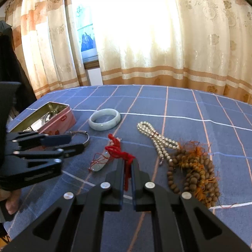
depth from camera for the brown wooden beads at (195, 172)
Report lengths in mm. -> 118 millimeters
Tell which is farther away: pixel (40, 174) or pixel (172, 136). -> Pixel (172, 136)
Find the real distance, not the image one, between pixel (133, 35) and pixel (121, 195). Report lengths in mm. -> 760 millimeters
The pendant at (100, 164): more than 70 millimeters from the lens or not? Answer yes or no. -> Yes
